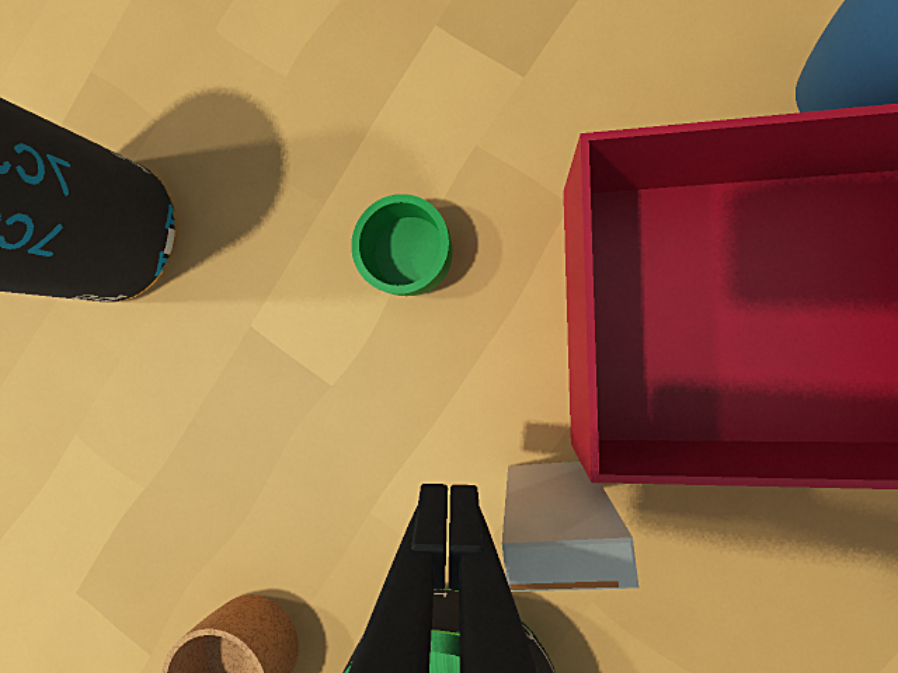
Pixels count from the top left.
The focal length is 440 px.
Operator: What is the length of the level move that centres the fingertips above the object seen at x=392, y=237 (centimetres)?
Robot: 8.6
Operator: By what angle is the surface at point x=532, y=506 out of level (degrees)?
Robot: 90
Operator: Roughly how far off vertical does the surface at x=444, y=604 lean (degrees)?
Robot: 0
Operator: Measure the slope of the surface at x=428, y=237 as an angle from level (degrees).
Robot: 0
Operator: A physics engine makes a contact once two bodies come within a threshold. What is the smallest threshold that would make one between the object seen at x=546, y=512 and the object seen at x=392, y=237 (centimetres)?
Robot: 7.7
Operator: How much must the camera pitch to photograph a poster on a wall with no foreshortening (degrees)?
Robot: 81
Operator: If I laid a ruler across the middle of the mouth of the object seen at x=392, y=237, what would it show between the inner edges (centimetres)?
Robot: 3.2
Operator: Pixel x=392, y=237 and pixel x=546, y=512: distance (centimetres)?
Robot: 12.0
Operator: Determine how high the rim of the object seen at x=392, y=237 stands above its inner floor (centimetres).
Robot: 1.6
